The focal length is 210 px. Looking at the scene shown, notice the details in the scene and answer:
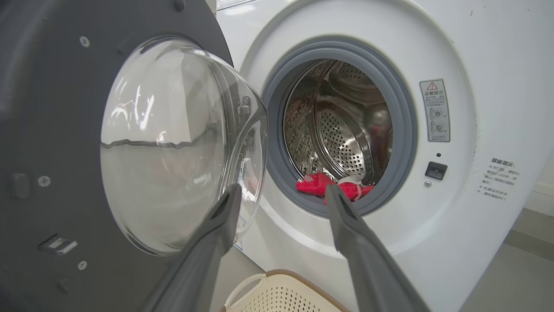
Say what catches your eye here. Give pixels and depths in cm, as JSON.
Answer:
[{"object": "washing machine", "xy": [476, 51], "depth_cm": 22.4}, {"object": "cream basket", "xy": [277, 294], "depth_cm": 54.6}]

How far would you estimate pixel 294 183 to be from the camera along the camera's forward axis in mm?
546

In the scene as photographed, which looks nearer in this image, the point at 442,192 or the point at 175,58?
the point at 175,58

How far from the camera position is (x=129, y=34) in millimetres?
189

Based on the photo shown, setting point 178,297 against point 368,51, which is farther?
point 368,51

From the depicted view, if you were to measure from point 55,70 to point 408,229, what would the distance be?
0.45 m

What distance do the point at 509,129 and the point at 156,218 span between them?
40.4 centimetres

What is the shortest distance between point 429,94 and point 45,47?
38.8cm

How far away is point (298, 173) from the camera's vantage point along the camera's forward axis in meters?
0.59

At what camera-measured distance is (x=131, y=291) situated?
22.1cm

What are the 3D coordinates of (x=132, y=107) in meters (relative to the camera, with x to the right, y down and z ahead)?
(-0.135, -0.062, 0.196)

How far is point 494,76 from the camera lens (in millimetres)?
220

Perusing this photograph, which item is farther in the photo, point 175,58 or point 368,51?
point 368,51

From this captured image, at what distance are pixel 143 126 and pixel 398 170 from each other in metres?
0.35

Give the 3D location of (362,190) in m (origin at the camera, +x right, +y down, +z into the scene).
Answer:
(0.181, 0.035, 0.445)

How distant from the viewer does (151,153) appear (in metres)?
0.21

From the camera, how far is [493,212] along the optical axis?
9.92 inches

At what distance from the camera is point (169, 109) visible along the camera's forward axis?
0.23 metres
